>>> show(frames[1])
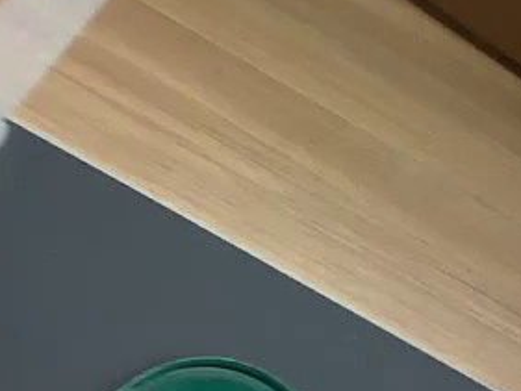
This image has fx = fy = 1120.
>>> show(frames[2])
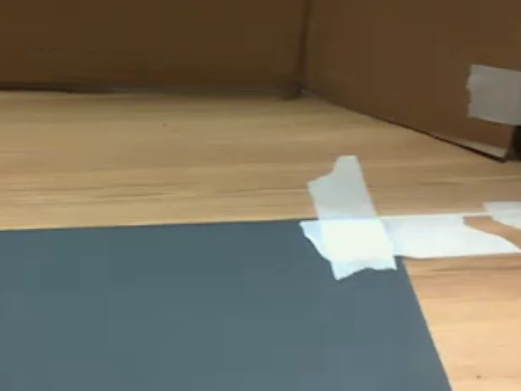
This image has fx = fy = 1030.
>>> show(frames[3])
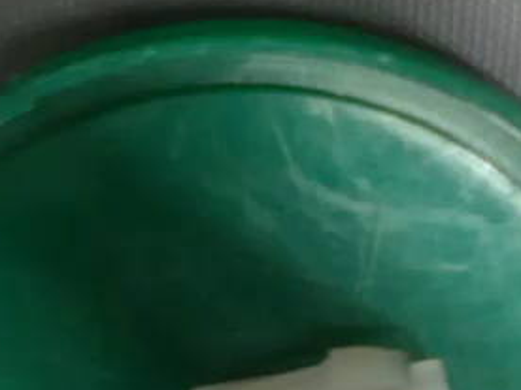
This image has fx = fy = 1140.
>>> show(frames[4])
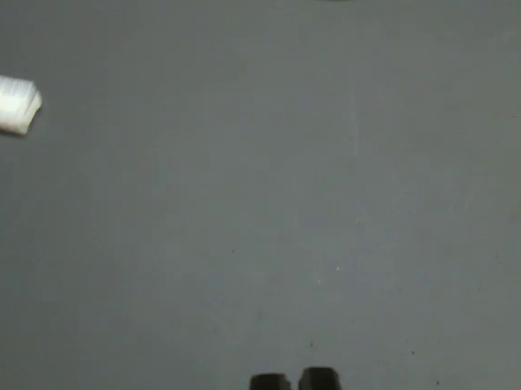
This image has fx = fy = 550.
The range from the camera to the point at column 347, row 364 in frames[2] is 44 cm.
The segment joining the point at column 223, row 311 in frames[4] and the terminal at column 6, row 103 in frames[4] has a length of 15 cm.
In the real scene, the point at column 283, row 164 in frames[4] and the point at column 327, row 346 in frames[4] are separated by 10 cm, point to point.
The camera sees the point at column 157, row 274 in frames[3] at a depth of 11 cm.
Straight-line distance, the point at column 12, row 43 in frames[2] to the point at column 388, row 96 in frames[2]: 21 cm.
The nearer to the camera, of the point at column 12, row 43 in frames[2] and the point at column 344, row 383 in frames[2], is the point at column 344, row 383 in frames[2].
